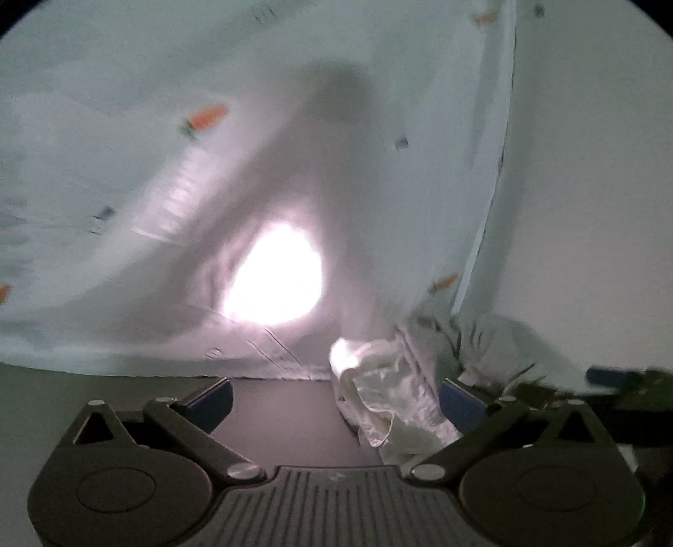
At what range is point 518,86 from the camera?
1.399 feet

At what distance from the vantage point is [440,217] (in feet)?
1.75

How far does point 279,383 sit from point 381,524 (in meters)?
0.50

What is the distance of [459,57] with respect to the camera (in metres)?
0.40

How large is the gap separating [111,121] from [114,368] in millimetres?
412

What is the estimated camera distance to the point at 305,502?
51 mm

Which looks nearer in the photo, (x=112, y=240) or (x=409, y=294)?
(x=112, y=240)

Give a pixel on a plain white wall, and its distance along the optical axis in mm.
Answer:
(589,189), 351 mm

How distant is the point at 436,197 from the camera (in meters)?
0.52

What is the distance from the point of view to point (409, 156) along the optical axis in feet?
1.56

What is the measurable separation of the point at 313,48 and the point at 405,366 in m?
0.51

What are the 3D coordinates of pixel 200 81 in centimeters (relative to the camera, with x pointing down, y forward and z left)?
(-31.4, 33.3, 19.6)

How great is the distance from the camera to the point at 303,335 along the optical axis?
1.911 ft

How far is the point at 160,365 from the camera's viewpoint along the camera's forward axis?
490 millimetres

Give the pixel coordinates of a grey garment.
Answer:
[496,344]

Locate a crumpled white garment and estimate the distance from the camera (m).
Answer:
[390, 404], 0.367 m

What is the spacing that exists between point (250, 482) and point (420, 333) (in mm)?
483

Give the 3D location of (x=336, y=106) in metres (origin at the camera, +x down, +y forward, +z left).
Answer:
(-0.296, 0.408, 0.002)

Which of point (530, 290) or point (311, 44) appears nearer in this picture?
point (311, 44)

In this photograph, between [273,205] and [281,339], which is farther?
[281,339]

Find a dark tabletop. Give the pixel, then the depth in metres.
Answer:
(277, 416), 0.454 metres
